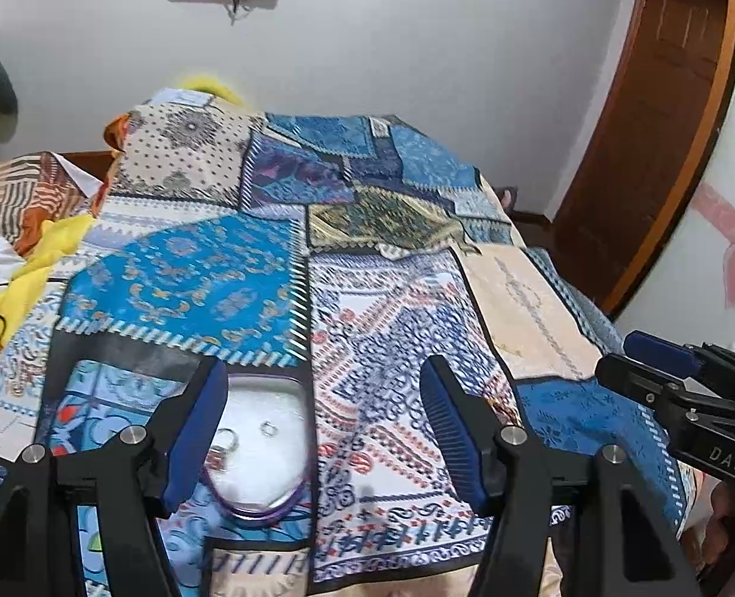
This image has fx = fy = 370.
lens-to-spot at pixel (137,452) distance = 62 mm
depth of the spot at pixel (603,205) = 1712 mm
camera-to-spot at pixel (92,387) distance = 205 mm
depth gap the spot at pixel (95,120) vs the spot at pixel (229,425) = 843 mm
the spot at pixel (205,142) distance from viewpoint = 530 mm
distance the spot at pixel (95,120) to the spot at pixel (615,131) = 2594 mm
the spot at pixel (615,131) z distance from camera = 1577 mm
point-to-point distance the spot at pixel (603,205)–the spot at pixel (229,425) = 2152 mm
